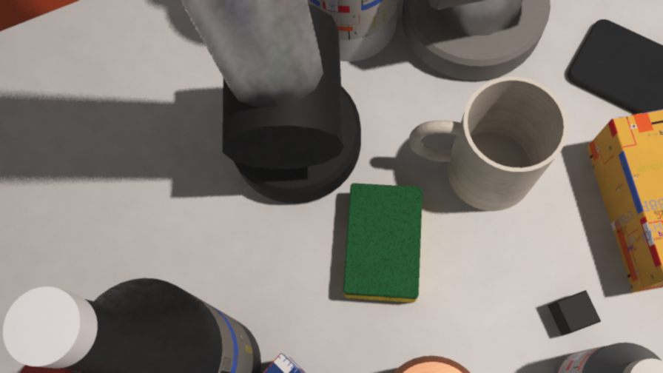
<question>Could you estimate how far the block at (573, 313) is from the camera (cm)? Answer in JSON.</question>
<answer>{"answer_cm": 51.3}</answer>
<question>Report the point-to-point distance between the mug at (504, 136) and the block at (573, 313). Answer in cm. Answer in JSON.</question>
<answer>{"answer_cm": 16.1}</answer>
<question>What distance is the mug at (504, 136) from the camera at (cm)? Answer in JSON.</question>
<answer>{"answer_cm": 58.3}</answer>
<question>Find the distance between the sponge at (383, 243) and the camera. Answer in cm. Answer in JSON.</question>
<answer>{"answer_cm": 53.5}</answer>
<question>depth of the bottle at (128, 331)
Answer in cm. Answer in JSON.</question>
<answer>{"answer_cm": 30.5}</answer>
<question>How far from the camera would you say the spot at pixel (541, 76) is (cm)? Answer in JSON.</question>
<answer>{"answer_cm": 60.2}</answer>
<question>How much is the distance from the sponge at (383, 243) to the bottle at (128, 331) (cm)? Answer in JSON.</question>
<answer>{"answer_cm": 26.8}</answer>
<question>Along the viewing direction, how far away is the spot at pixel (542, 125) (cm)? Answer in JSON.</question>
<answer>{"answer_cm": 52.1}</answer>
